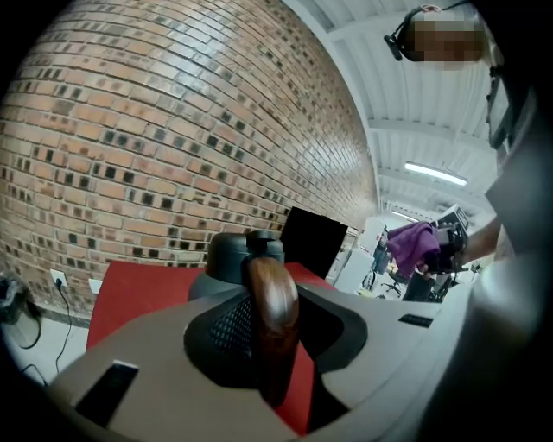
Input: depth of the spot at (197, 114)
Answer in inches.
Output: approx. 15.5in
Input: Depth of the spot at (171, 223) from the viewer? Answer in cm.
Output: approx. 47.5cm
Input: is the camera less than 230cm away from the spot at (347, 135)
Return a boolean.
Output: true
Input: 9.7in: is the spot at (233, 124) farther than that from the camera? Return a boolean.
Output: true
